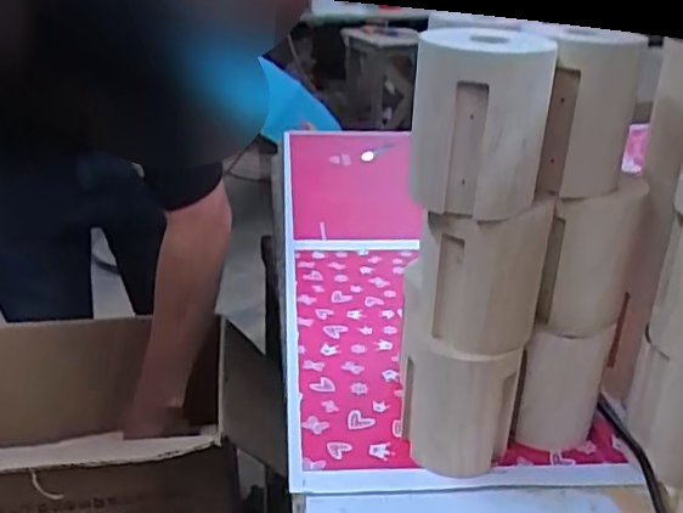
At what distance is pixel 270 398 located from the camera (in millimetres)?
840

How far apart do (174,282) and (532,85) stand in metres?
0.684

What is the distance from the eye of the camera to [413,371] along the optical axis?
517 millimetres

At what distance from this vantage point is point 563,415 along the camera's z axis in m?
0.547

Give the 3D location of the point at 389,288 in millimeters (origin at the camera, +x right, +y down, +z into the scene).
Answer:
(53, 36, 802)

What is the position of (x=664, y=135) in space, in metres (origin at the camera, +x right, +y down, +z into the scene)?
(0.231, -0.086, 0.516)

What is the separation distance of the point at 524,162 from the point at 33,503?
59.7 cm

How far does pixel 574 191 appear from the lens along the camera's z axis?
1.607 feet

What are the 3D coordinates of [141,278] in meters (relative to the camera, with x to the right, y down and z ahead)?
(-0.294, 0.033, 1.060)

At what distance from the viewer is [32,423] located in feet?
2.990

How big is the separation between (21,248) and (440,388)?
85.2 cm

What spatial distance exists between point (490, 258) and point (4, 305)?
93.2 cm

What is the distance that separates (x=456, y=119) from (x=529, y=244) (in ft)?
0.314

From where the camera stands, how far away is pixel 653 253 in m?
0.533

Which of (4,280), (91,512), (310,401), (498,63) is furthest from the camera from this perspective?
(4,280)

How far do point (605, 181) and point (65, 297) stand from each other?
3.012 ft

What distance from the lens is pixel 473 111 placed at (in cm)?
43.0

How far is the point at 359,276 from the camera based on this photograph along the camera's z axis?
827 millimetres

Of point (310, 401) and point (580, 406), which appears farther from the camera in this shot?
point (310, 401)

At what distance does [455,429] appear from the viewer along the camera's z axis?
52.7 cm

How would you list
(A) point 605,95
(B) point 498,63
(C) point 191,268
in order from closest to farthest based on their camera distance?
(B) point 498,63 → (A) point 605,95 → (C) point 191,268

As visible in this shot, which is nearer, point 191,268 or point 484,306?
point 484,306

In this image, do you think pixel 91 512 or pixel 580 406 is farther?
pixel 91 512
